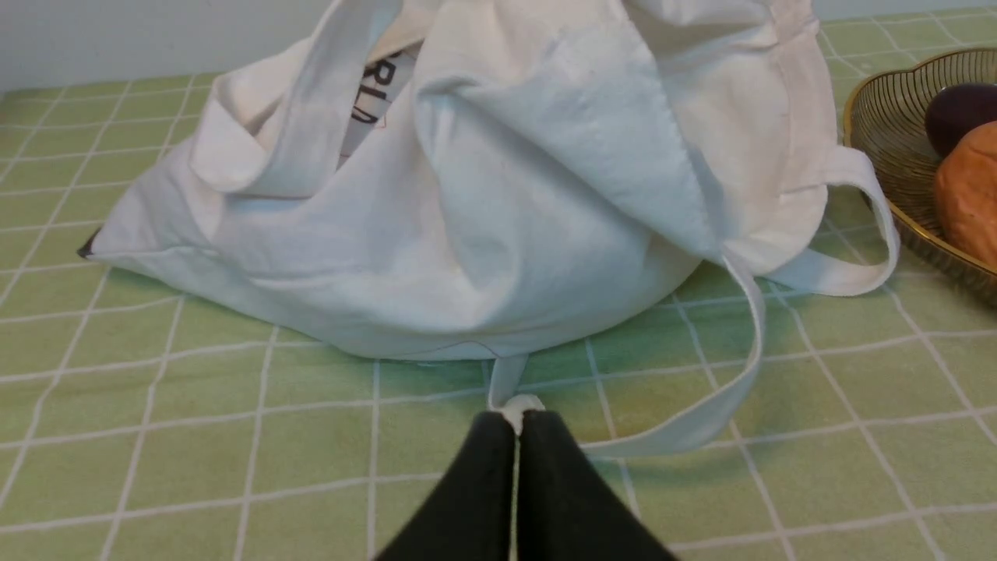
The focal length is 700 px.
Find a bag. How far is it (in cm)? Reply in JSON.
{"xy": [506, 233], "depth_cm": 23.2}
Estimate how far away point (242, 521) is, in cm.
25.9
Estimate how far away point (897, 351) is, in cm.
32.1
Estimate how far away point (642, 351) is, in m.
0.321
